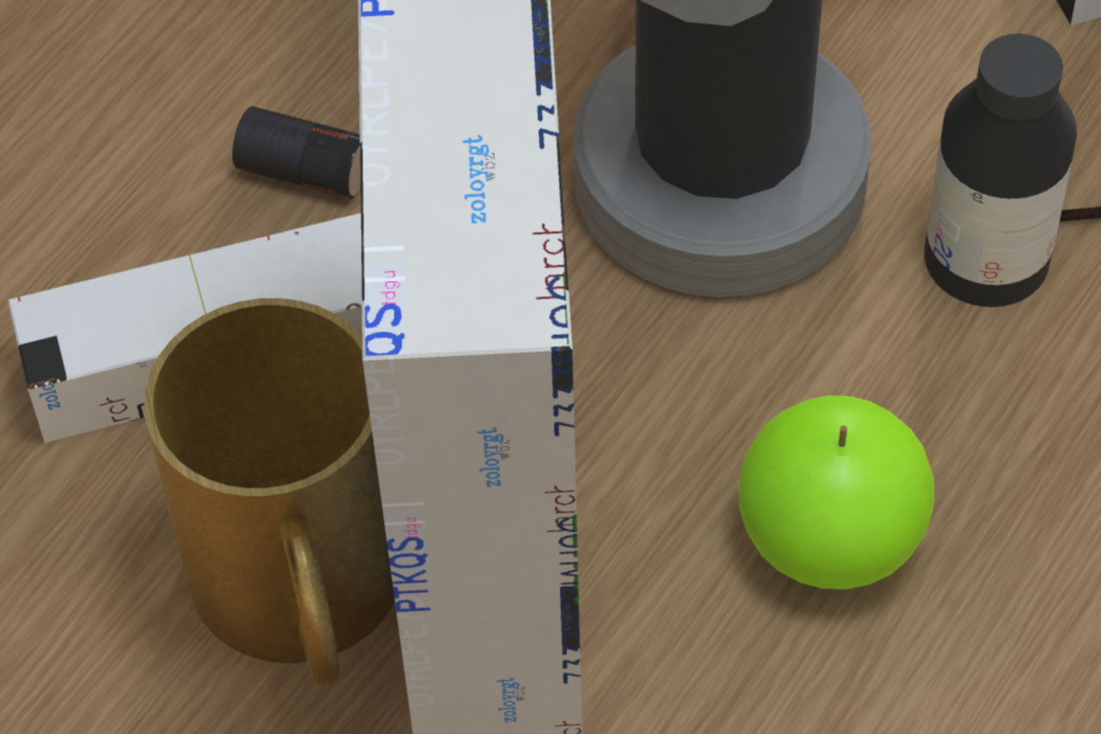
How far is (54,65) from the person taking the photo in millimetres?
1181

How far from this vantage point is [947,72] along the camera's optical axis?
116.9 centimetres

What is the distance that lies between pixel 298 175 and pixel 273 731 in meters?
0.239

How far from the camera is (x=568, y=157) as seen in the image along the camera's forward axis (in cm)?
114.8

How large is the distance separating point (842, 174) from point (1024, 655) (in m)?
0.204

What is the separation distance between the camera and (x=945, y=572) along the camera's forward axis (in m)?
1.035

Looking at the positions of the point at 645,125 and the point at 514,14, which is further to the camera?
the point at 645,125

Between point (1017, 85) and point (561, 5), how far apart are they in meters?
0.248

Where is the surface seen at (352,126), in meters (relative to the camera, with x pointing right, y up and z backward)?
(-0.081, 0.098, -1.159)

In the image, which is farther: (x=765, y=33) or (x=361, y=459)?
(x=765, y=33)

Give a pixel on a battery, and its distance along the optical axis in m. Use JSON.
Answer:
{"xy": [298, 151], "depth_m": 1.123}

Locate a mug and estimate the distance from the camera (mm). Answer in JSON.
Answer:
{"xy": [267, 430], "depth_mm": 1031}

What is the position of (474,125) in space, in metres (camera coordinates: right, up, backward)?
(-0.021, 0.066, -0.774)

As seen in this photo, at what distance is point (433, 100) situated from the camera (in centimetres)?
77.9

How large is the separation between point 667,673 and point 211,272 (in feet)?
0.761

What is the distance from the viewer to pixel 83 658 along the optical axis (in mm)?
1023

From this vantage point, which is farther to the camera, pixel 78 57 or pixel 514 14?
pixel 78 57

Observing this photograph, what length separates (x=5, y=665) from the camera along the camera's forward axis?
3.353 feet

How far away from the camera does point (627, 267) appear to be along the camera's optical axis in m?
1.110
